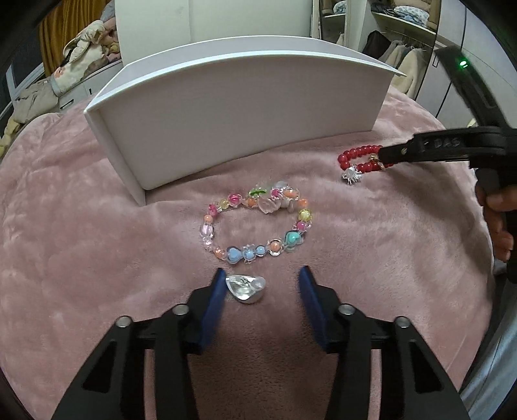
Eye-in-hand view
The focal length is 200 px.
[request] Is the silver charm at [246, 289] narrow enough to fit in a gripper that opens to 0.05 meters?
[reply] Yes.
[request] the move from the silver charm at [246, 289] to the white box at [185, 110] in camera left/right, up/down, forward/back? Answer in metres.
[reply] 0.042 meters left, 0.114 meters up, 0.001 meters back.
